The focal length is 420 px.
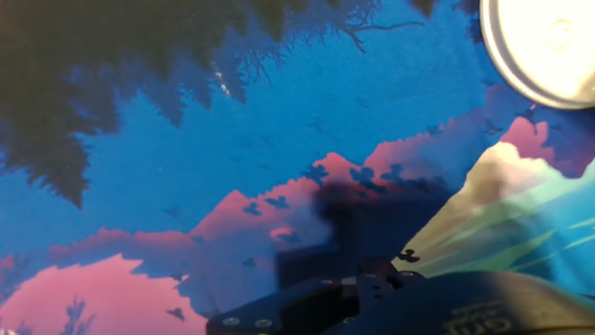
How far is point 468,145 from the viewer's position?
1.034 ft

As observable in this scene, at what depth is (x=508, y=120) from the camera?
12.43 inches

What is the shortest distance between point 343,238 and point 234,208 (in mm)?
84

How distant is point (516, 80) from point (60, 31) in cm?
31.8

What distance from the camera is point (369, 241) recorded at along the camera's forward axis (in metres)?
0.316

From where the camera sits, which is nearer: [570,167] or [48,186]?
[48,186]

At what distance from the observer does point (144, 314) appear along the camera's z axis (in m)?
0.307

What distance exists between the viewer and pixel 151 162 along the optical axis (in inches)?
11.67

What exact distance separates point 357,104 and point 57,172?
0.215 meters

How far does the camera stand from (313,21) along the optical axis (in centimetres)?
29.6

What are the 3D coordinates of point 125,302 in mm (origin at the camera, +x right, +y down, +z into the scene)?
(-128, 96, 305)

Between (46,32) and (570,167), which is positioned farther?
(570,167)

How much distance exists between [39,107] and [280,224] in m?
0.183

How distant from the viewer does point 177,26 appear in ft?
0.946

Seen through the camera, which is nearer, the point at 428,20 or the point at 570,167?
the point at 428,20

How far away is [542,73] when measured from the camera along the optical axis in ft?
0.951

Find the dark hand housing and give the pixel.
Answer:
(373, 298)

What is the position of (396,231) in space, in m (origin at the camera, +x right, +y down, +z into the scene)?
(0.070, 0.047, 0.317)
